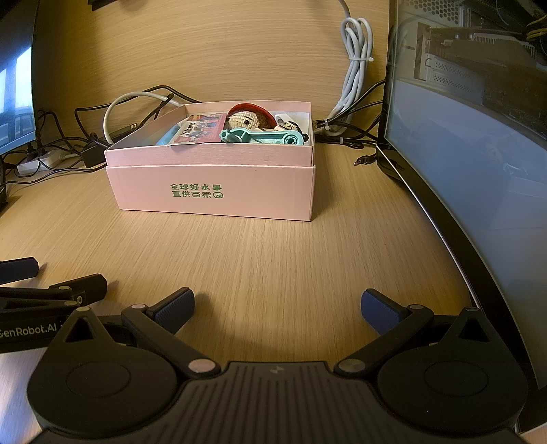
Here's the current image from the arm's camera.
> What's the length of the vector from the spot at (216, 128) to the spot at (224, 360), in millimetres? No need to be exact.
Approximately 192 millimeters.
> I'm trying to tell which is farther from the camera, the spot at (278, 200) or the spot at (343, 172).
The spot at (343, 172).
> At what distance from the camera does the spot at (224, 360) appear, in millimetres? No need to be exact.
Approximately 121 millimeters.
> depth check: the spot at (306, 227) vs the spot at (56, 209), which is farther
The spot at (56, 209).
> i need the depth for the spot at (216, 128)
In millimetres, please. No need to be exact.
Approximately 220 millimeters.
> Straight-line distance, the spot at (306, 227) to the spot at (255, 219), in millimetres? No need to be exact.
Approximately 44 millimeters.
